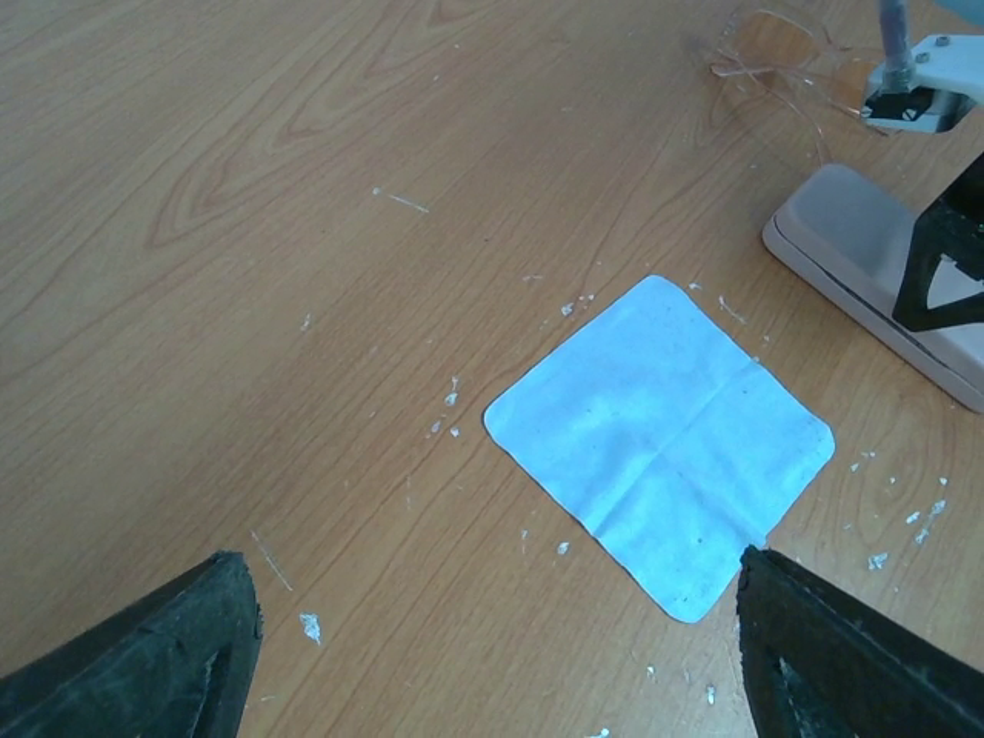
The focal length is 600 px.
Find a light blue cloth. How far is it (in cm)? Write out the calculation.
Position in the image: (661, 437)
Opposite edges: (568, 340), (764, 537)
Size in pixels = √((764 − 568)² + (537 − 340)²) = 278 px
Physical size ≈ 13.2 cm
Distance = focal length × physical size / size in pixels = 600 × 13.2 / 278 = 28.5 cm
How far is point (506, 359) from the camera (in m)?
0.300
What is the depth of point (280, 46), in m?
0.369
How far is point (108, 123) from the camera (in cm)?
32.3
